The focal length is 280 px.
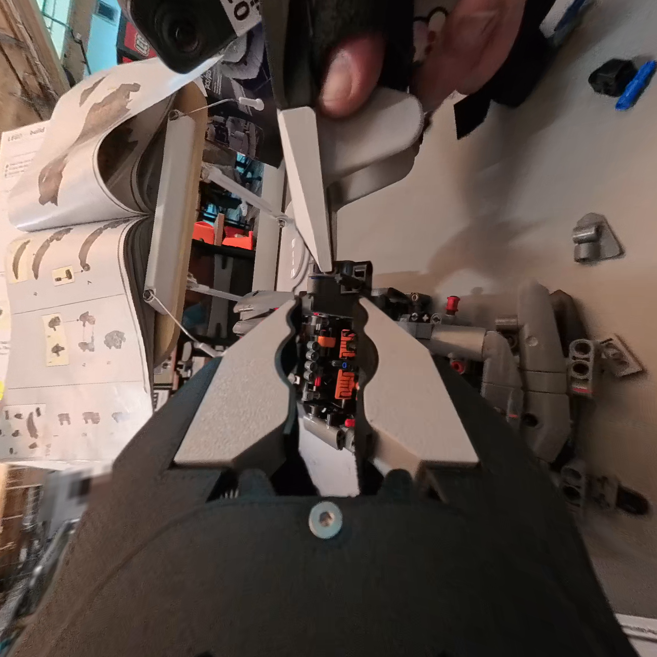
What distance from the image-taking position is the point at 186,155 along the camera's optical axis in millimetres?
291

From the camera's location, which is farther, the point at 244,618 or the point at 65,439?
the point at 65,439

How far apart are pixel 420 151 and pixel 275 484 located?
359 millimetres

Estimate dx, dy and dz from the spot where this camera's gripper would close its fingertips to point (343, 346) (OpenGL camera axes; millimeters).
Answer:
(11, -29, -55)

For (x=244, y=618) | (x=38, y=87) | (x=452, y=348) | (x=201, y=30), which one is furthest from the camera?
(x=38, y=87)

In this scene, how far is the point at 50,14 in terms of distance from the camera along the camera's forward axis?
422.1 cm

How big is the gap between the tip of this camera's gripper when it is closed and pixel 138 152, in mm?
274

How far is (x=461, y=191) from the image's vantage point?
0.606 feet

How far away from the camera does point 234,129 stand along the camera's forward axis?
0.483 meters

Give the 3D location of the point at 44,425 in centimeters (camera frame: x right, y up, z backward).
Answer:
(-29.7, -10.1, -28.9)

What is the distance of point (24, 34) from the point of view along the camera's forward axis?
3745 millimetres

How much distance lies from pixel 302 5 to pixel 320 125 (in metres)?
0.035

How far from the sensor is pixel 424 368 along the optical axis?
0.089 m

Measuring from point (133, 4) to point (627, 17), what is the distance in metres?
0.229

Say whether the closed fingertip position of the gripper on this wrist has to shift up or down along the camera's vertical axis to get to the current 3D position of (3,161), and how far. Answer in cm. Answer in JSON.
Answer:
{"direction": "up", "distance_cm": 21.0}

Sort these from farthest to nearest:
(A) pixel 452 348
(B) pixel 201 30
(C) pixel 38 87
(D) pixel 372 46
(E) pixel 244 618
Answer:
(C) pixel 38 87
(B) pixel 201 30
(A) pixel 452 348
(D) pixel 372 46
(E) pixel 244 618

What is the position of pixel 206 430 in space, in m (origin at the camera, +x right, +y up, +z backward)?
(-0.031, -0.026, -0.069)

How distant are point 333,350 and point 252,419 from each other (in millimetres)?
151

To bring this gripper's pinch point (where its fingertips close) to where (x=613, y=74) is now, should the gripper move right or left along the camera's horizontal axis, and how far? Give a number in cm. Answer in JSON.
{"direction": "right", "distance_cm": 11.6}

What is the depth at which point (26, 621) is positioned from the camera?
461.9cm

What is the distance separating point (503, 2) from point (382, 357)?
0.148 metres

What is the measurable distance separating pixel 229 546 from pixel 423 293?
0.625ft

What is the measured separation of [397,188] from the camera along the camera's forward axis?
24.1cm

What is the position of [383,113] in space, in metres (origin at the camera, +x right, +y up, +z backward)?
(0.023, 0.089, -0.115)

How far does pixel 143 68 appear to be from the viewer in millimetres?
335

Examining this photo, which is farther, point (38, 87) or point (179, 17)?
point (38, 87)

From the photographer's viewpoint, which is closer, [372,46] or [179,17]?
[372,46]
